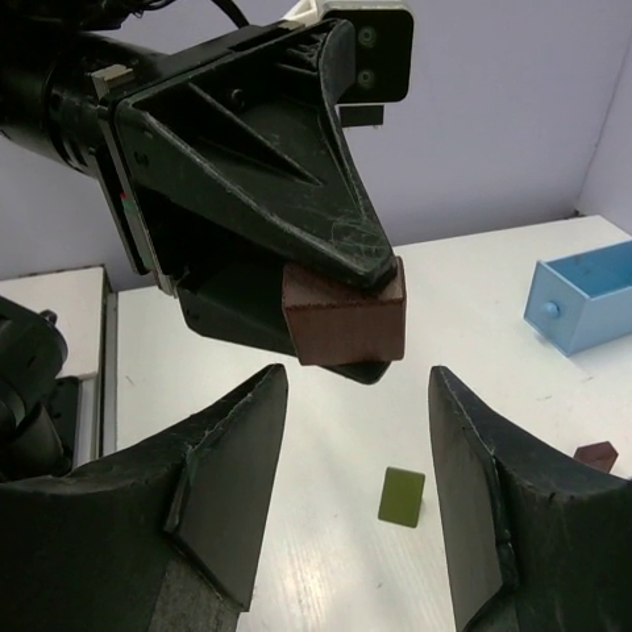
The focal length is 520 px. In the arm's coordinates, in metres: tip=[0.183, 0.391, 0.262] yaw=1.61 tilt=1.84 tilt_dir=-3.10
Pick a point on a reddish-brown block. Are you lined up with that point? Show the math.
Reddish-brown block: pixel (344, 314)
Where the gripper would land, going straight down: (354, 378)
Error right in the image ≈ -0.003 m
Error up in the image ≈ -0.007 m (measured parallel to the ground, though from here the point appears above the landing spot)
Image right, in the arm's axes = (cos(yaw), sin(yaw)) = (cos(1.61), sin(1.61)) = (-0.039, 0.999)
Image up, in the arm's axes = (-sin(yaw), cos(yaw)) = (-0.999, -0.039)
Move = error right · image right + error up · image up = -0.003 · (-0.039, 0.999) + (-0.007) · (-0.999, -0.039) = (0.007, -0.003) m
Goal = tip + move = (0.183, 0.391) + (0.007, -0.003) = (0.190, 0.388) m
Length of the move = √(0.007² + (-0.003)²) = 0.008 m
Lined up (within 0.02 m)? 0.008 < 0.02, so yes
